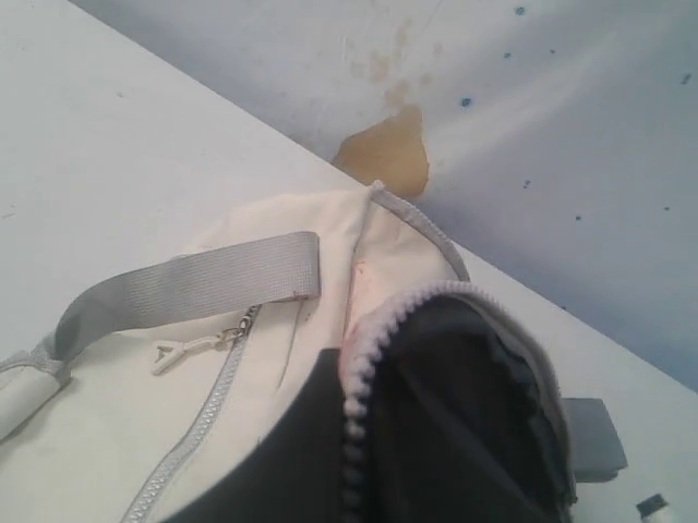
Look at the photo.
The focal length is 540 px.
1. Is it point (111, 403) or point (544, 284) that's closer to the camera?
Point (111, 403)
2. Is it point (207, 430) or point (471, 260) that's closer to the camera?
Point (207, 430)
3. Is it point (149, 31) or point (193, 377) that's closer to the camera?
Point (193, 377)
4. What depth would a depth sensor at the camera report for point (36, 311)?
0.364 metres
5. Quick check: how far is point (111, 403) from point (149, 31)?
0.457 metres
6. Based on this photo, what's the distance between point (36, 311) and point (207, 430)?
0.145 metres
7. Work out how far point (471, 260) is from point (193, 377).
0.368 metres
